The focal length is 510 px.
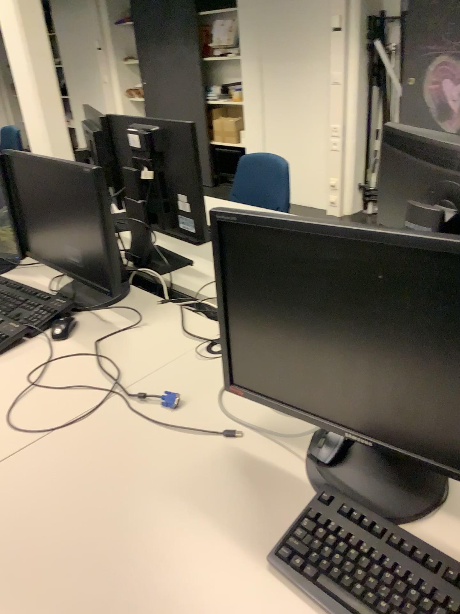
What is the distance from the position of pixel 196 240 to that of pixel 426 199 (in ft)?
3.23

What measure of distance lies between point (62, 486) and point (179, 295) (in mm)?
808

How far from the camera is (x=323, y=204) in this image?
14.6ft

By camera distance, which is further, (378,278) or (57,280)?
(57,280)

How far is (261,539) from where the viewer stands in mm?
819

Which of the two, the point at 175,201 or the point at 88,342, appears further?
the point at 175,201

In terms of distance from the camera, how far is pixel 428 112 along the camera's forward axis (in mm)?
3605

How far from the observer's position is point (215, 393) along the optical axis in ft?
3.84

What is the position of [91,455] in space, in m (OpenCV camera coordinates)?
(-0.28, 0.31, 1.02)

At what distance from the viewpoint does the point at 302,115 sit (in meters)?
4.35

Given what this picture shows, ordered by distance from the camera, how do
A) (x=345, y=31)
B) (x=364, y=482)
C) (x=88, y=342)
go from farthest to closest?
(x=345, y=31) → (x=88, y=342) → (x=364, y=482)

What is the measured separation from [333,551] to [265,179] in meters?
1.92

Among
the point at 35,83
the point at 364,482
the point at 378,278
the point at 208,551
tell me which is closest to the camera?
the point at 378,278

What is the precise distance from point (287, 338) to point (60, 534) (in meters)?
0.51

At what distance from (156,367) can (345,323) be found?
634 mm

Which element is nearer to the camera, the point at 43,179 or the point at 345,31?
the point at 43,179

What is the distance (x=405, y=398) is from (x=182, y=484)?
437mm

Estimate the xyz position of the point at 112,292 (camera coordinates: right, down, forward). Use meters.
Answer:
(-0.36, -0.02, 1.58)

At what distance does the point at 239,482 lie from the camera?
0.93 m

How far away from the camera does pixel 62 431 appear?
1.09 meters

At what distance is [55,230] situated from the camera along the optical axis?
5.22ft

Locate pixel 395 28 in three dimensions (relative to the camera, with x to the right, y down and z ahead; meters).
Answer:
(1.21, -1.98, 3.70)

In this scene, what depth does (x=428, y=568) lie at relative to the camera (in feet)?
2.35
